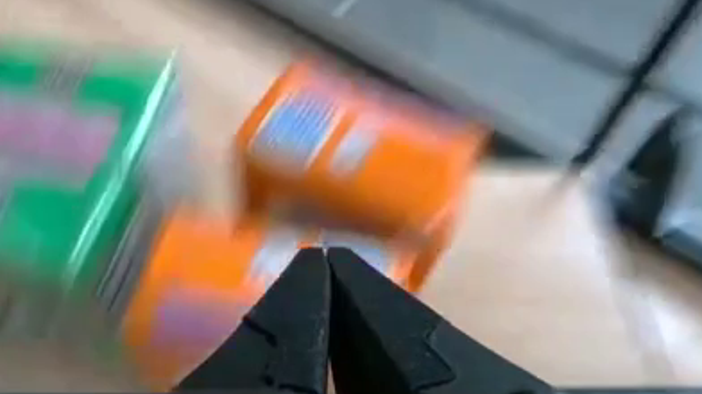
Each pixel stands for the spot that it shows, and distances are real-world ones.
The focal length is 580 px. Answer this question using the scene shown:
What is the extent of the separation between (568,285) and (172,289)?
8.78 inches

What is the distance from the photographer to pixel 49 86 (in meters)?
0.19

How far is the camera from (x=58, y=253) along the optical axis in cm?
15.4

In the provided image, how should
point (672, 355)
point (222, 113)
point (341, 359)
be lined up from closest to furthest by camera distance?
point (341, 359) < point (672, 355) < point (222, 113)

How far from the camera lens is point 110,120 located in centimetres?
18.1

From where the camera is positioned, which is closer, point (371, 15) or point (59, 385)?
point (59, 385)

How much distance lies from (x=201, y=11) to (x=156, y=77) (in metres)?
0.30

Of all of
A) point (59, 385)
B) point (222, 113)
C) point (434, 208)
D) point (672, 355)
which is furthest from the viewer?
point (222, 113)

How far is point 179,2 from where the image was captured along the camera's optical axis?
475 millimetres

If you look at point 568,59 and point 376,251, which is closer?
point 376,251

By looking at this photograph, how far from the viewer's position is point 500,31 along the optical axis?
73.00 inches

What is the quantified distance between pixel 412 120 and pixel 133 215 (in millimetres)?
95

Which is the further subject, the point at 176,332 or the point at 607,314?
the point at 607,314

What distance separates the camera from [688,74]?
1821 millimetres

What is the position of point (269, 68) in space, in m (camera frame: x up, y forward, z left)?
(0.098, 0.440, 0.063)

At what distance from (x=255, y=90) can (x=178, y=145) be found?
0.22 m

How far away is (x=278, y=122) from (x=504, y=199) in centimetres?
18.4

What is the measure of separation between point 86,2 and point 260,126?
14.53 inches

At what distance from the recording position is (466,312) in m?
0.29

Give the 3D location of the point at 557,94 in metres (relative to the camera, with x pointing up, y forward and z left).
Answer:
(0.293, 1.716, -0.575)

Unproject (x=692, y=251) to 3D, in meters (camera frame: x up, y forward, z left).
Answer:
(-0.031, 0.369, -0.198)

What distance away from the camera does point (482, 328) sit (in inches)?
11.37

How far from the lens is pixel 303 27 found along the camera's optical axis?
45.6cm
